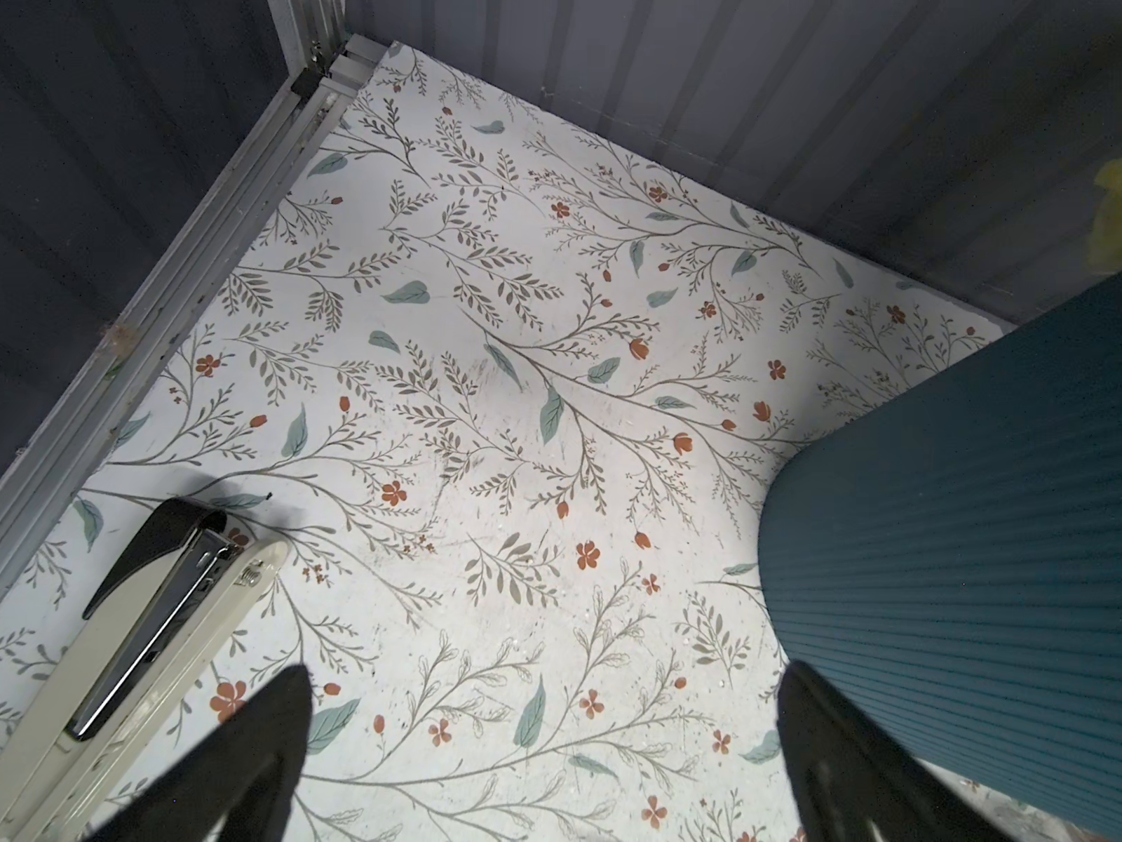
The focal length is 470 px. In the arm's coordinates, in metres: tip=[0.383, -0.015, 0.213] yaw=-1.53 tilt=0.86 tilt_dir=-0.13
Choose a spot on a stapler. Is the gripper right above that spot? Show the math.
Stapler: at (184, 583)
Spot straight below the gripper: (474, 649)
Gap right in the image ≈ -0.148 m
Gap up in the image ≈ 0.032 m
Image right, in the arm's axes = (cos(yaw), sin(yaw)) = (cos(-1.53), sin(-1.53)) = (0.041, -0.999)
Image up, in the arm's axes = (-sin(yaw), cos(yaw)) = (0.999, 0.041)
Move = gap right * image right + gap up * image up = -0.148 * (0.041, -0.999) + 0.032 * (0.999, 0.041) = (0.026, 0.149) m
Target = tip + move = (0.383, -0.015) + (0.026, 0.149) = (0.409, 0.134) m
Distance to move = sqrt(0.026^2 + 0.149^2) = 0.151 m
Lined up (within 0.02 m)? 0.151 >= 0.02, so no
